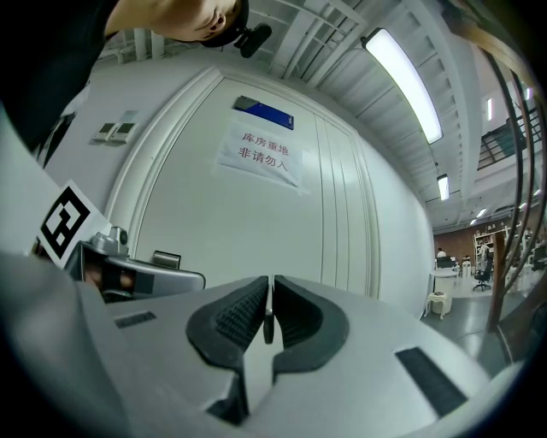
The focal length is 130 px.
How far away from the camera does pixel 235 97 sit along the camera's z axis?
466 mm

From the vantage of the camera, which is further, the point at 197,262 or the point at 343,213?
the point at 343,213

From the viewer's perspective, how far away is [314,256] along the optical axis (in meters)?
0.425

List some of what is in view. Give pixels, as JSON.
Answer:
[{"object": "key", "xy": [267, 324]}]

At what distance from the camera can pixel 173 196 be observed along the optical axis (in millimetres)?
297

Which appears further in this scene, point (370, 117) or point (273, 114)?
point (370, 117)

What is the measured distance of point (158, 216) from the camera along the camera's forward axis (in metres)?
0.272

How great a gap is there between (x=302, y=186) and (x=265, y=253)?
0.281 m

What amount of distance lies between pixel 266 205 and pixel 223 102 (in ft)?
1.644

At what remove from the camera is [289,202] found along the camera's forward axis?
0.436m

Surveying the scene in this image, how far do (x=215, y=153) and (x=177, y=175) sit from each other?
0.452 ft

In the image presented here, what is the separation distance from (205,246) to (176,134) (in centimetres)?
38.0

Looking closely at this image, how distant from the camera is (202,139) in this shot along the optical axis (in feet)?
1.198

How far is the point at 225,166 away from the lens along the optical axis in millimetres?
376

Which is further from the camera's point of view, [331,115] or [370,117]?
[370,117]

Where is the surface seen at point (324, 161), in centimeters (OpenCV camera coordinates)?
(24.3, -25.6, 57.3)

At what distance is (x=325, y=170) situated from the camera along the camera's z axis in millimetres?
558

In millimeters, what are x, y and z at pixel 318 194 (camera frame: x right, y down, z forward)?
(179, -79, 501)
